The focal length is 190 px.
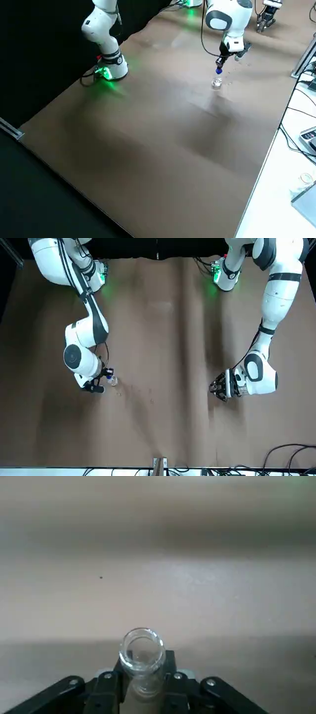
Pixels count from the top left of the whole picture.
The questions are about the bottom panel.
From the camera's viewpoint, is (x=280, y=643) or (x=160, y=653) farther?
(x=280, y=643)

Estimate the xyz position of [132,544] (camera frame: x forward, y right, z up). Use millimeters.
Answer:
(254, -35, 71)

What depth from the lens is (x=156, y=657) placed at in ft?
0.410

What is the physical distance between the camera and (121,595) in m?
0.207

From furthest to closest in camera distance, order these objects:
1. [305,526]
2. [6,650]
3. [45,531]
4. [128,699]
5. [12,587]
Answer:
[305,526]
[45,531]
[12,587]
[6,650]
[128,699]

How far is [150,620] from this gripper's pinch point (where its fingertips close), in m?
0.045

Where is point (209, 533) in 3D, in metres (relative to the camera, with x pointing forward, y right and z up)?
(0.270, 0.072, 0.090)

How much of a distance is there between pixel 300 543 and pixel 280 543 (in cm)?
2.9

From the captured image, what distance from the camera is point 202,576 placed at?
0.740 feet

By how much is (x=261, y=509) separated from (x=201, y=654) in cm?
27.2

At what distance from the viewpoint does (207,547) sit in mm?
253

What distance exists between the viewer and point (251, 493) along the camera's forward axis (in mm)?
338

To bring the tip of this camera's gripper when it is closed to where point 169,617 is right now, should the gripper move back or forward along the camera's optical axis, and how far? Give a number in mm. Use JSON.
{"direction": "forward", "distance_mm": 37}

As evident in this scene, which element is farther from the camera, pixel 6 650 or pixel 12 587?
pixel 12 587

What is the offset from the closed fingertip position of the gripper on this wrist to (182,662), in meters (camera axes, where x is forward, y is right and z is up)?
(0.012, 0.029, -0.006)

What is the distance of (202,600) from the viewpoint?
206 millimetres

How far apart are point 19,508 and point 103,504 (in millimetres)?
128

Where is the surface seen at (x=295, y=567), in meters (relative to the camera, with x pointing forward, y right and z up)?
(0.238, 0.172, 0.038)

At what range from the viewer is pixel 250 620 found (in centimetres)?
19.4

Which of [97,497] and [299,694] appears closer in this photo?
[299,694]

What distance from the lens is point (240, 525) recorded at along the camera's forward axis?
28.3 centimetres

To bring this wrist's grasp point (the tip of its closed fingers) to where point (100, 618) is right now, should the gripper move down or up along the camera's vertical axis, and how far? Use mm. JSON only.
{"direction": "up", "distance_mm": 30}

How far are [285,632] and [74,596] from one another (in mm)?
218

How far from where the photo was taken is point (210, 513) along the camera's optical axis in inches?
11.77

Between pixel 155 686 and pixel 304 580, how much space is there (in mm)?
213

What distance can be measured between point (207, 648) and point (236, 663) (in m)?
0.028

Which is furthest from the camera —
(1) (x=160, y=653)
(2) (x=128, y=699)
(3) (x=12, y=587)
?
(3) (x=12, y=587)
